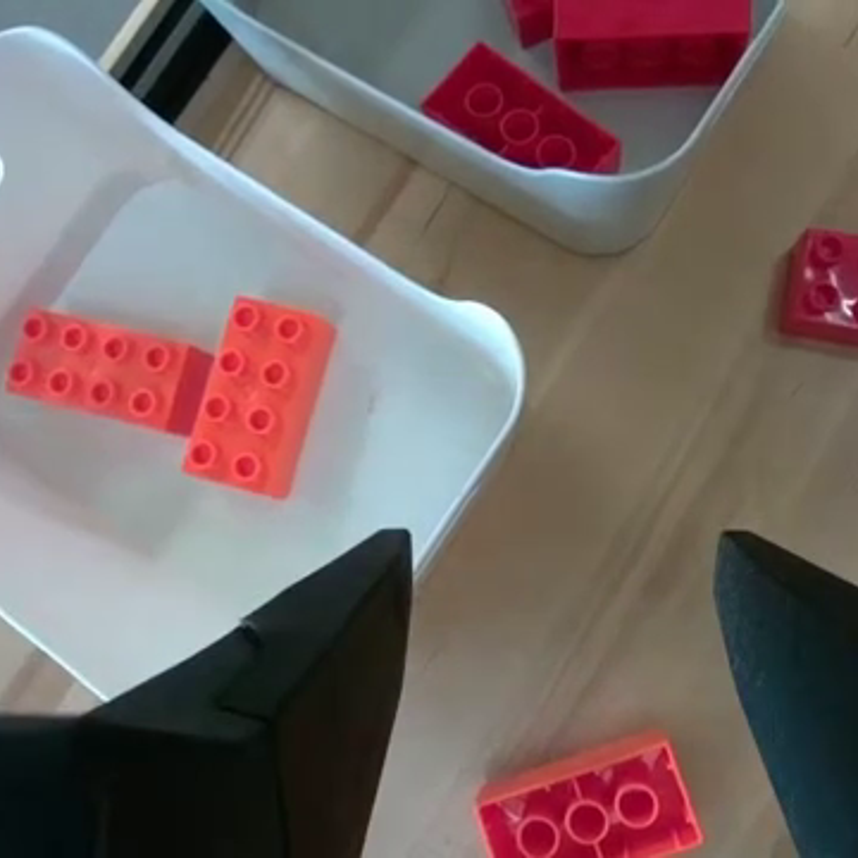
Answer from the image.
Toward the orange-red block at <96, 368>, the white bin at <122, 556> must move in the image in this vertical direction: up.
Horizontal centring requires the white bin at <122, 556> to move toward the right.
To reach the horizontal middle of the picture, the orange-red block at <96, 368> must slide right.
